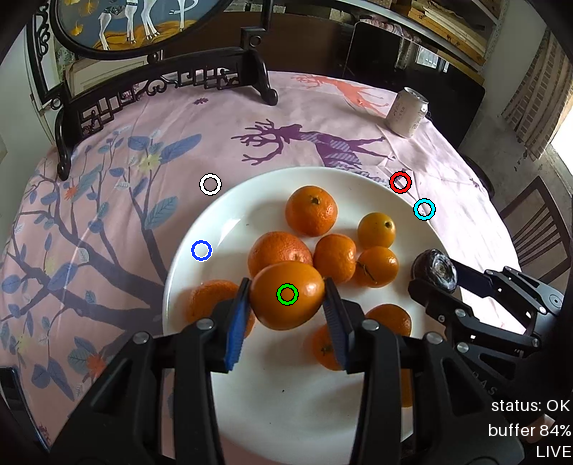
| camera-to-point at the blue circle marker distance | 6.0 in |
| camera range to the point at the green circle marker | 3.9 in |
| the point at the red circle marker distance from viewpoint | 10.5 in |
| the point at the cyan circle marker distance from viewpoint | 9.9 in |
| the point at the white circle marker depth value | 8.5 in |
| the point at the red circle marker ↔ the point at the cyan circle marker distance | 1.9 in |
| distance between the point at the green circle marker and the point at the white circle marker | 6.4 in |
